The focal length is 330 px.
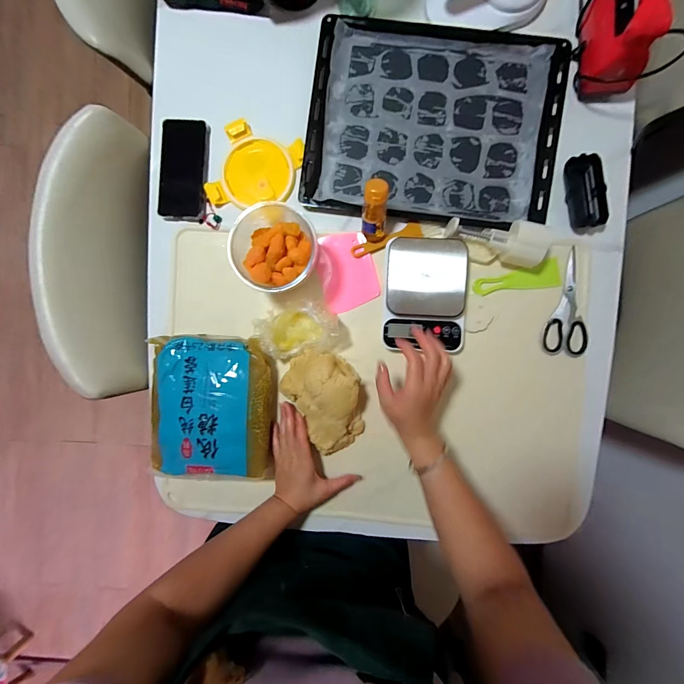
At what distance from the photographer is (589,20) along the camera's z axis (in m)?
0.500

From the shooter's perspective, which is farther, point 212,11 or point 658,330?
point 658,330

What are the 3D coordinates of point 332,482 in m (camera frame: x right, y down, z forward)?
(-0.015, 0.223, 0.533)

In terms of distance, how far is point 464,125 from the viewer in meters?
0.545

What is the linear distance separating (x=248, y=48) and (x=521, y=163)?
50.6 cm

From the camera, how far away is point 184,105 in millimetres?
588

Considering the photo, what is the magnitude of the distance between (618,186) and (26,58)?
204.3 centimetres

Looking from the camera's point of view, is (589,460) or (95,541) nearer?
(589,460)

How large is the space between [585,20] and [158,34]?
67.3cm

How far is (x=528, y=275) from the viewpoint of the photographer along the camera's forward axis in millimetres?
545

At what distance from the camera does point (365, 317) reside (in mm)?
563

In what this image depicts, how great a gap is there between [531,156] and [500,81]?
0.134m

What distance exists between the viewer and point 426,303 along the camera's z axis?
1.728 feet

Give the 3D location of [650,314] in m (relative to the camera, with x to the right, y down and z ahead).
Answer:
(0.624, -0.055, 0.677)

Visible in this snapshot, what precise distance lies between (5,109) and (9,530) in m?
1.642

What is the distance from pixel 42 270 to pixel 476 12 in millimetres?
783

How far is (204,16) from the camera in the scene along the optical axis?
549 mm

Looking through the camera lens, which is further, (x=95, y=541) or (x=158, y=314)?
(x=95, y=541)

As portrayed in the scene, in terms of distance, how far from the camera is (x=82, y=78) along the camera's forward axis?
1.345m

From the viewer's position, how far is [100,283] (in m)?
0.554

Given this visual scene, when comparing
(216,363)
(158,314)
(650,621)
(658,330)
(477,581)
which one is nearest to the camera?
(477,581)

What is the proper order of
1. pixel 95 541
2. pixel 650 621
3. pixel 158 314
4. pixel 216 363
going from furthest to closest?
pixel 95 541, pixel 650 621, pixel 158 314, pixel 216 363

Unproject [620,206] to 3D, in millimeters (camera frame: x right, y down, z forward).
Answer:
(447, -218, 538)
